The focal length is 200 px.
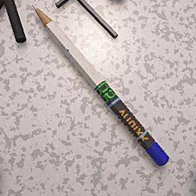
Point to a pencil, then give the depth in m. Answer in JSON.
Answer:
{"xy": [104, 90], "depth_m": 0.113}

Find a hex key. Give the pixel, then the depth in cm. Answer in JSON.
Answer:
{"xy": [87, 9], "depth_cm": 12.6}

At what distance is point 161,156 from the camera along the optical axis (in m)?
0.11

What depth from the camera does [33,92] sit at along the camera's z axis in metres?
0.12

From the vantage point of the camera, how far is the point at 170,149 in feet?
0.38

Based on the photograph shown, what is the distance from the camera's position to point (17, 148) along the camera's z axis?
114 millimetres

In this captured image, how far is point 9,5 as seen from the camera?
122mm

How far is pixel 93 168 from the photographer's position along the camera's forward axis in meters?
0.11

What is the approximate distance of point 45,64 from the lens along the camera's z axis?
0.12m
